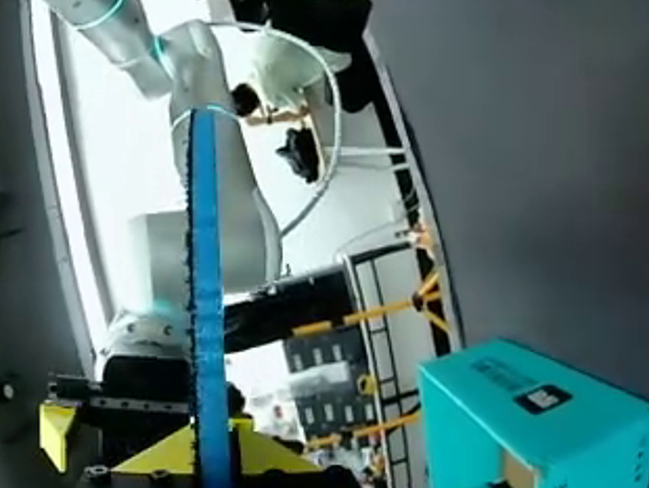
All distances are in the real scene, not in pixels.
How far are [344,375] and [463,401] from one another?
2.465 metres

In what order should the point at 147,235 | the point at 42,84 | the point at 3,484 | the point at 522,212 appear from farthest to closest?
1. the point at 42,84
2. the point at 3,484
3. the point at 522,212
4. the point at 147,235

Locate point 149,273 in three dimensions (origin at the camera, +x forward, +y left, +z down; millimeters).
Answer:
(412, 172, 29)

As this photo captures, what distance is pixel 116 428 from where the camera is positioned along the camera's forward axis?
0.259 metres

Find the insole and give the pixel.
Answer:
(199,290)

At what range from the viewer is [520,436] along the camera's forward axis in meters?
0.375

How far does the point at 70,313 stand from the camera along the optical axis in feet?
8.805

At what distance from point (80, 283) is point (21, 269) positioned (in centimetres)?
51.0

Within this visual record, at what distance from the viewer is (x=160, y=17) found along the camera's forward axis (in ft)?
10.187

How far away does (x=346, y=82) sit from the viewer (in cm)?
238.9

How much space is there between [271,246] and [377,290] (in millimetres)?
2780

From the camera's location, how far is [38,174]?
272.4cm

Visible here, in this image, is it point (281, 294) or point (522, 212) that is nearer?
point (522, 212)

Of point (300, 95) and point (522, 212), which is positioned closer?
point (522, 212)

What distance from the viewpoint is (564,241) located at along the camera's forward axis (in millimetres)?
472

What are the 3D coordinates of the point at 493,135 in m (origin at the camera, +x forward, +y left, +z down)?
(0.580, -0.243, -0.150)

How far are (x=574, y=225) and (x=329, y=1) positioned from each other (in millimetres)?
2079

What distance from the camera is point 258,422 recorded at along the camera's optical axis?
3.153 m
